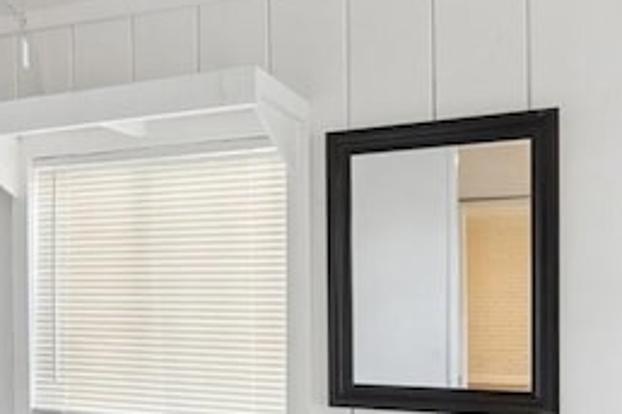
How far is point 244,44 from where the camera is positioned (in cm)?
233

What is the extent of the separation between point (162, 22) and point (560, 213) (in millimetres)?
1346

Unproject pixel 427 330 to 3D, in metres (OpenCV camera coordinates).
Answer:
(0.31, 0.34, 1.99)

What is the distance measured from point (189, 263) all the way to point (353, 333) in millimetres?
583

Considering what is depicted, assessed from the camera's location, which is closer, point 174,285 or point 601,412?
point 601,412

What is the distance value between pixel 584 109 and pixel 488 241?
1.31 feet

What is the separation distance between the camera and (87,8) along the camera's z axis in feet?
8.33

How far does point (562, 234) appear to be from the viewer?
1.92 m

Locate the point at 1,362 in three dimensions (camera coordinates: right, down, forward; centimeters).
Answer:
(-109, 55, 251)

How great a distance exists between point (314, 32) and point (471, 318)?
3.08ft

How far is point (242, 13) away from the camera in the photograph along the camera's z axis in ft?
7.67

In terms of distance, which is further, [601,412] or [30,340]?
[30,340]

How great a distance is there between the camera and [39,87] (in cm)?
260

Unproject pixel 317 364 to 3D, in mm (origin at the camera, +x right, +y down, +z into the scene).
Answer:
(17, 463, 2112)

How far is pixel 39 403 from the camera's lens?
243 cm

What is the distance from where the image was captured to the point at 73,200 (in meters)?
2.48

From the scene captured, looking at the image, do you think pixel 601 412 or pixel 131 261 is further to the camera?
pixel 131 261

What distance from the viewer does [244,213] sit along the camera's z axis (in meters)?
2.26

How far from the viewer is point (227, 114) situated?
2.19 meters

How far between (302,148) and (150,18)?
2.28ft

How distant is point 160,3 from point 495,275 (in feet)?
4.41
